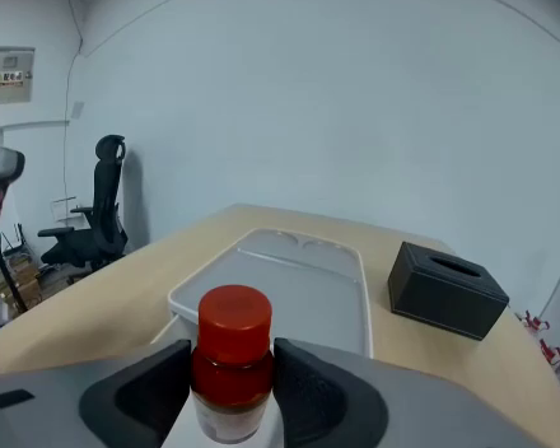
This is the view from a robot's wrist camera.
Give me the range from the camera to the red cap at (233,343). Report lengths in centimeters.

6.5 centimeters from the camera.

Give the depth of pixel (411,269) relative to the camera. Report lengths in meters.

0.295 meters, roughly.

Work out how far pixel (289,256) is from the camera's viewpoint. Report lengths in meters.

Depth: 0.293 meters.

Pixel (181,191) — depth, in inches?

Estimated at 43.3 inches.

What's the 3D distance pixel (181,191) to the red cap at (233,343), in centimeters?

It's about 122.1 centimeters.

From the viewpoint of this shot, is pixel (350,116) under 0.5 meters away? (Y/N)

N

